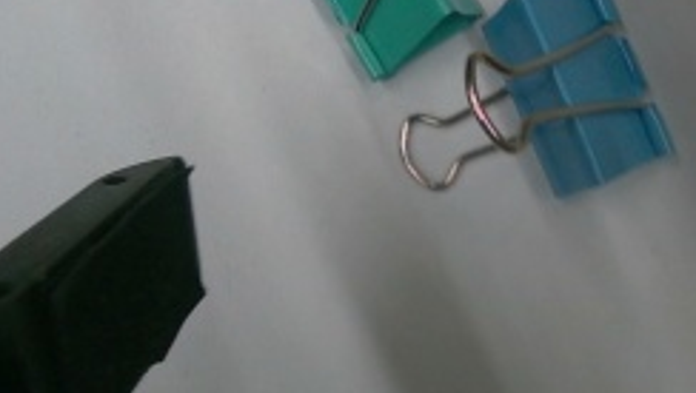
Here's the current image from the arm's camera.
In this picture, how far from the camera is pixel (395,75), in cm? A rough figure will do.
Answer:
14 centimetres
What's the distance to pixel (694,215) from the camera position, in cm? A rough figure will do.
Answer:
13 centimetres
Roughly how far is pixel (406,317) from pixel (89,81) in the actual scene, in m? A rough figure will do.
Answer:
0.09 metres
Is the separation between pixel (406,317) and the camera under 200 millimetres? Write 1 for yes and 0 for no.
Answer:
1
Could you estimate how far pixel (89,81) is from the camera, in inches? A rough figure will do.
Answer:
6 inches
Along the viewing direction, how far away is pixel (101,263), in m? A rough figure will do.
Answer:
0.07 metres
